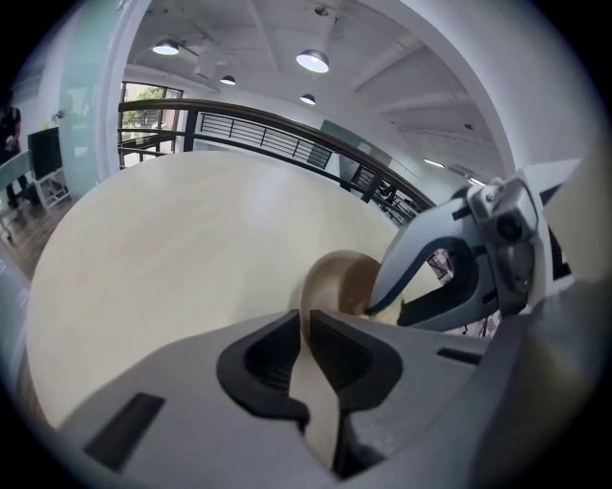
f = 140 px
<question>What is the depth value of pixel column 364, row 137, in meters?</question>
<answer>4.891 meters</answer>
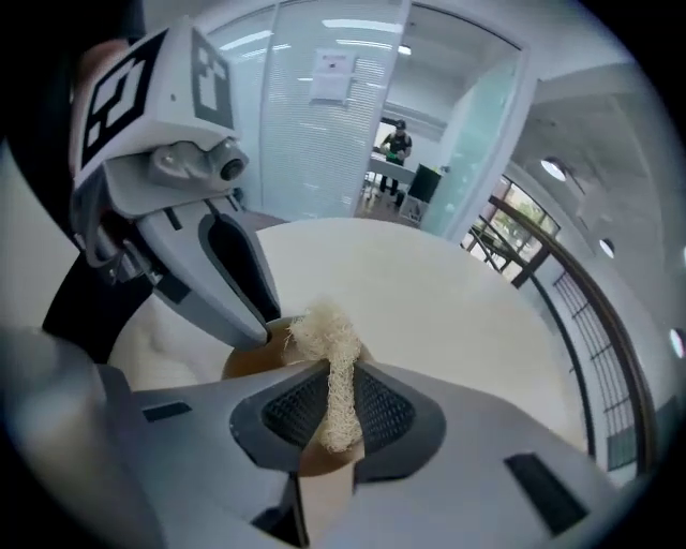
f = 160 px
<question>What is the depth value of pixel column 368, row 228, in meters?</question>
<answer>0.388 meters</answer>
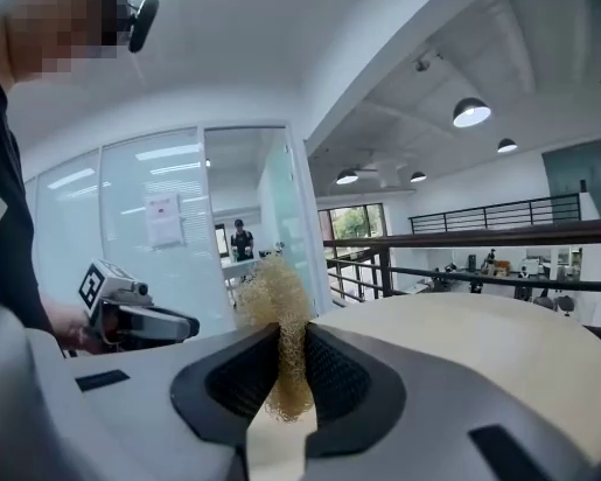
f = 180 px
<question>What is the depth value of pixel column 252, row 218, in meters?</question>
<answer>4.138 meters</answer>
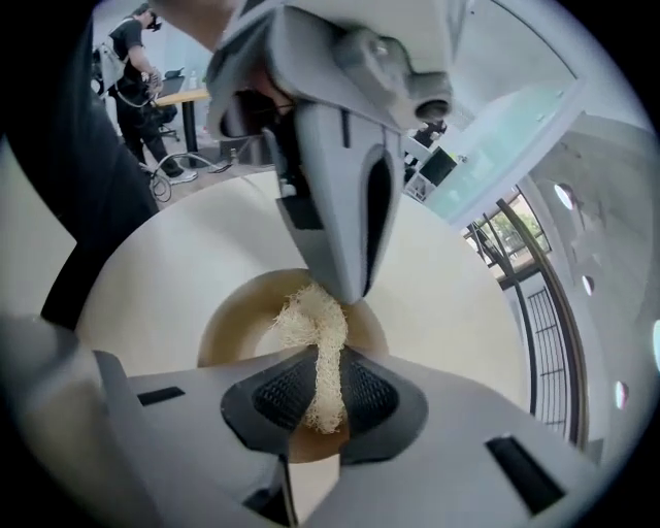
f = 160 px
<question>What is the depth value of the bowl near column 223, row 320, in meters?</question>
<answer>0.113 meters</answer>
